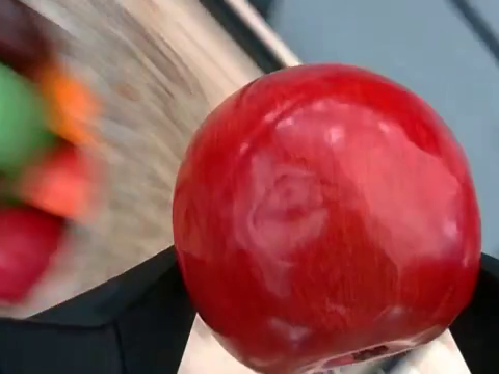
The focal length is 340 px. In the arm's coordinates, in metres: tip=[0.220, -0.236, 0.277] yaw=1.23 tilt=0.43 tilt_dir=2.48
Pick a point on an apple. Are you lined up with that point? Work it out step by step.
Apple: at (9, 248)
Where the gripper would land: (320, 247)
Error right in the image ≈ -0.204 m
Error up in the image ≈ -0.021 m
Image right, in the arm's axes = (cos(yaw), sin(yaw)) = (cos(1.23), sin(1.23)) = (0.334, 0.942)
Image up, in the arm's axes = (-sin(yaw), cos(yaw)) = (-0.942, 0.334)
Move = error right · image right + error up · image up = -0.204 · (0.334, 0.942) + (-0.021) · (-0.942, 0.334) = (-0.048, -0.199) m
Goal = tip + move = (0.220, -0.236) + (-0.048, -0.199) = (0.172, -0.435) m
Length of the move = √((-0.048)² + (-0.199)²) = 0.205 m
Lined up (within 0.02 m)? 0.205 ≥ 0.02, so no
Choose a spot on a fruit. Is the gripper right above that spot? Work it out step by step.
Fruit: at (325, 216)
Where the gripper would land: (320, 247)
Error right in the image ≈ -0.009 m
Error up in the image ≈ 0.011 m
Image right, in the arm's axes = (cos(yaw), sin(yaw)) = (cos(1.23), sin(1.23)) = (0.334, 0.942)
Image up, in the arm's axes = (-sin(yaw), cos(yaw)) = (-0.942, 0.334)
Move = error right · image right + error up · image up = -0.009 · (0.334, 0.942) + 0.011 · (-0.942, 0.334) = (-0.013, -0.005) m
Goal = tip + move = (0.220, -0.236) + (-0.013, -0.005) = (0.207, -0.241) m
Length of the move = √((-0.013)² + (-0.005)²) = 0.014 m
Lined up (within 0.02 m)? 0.014 < 0.02, so yes
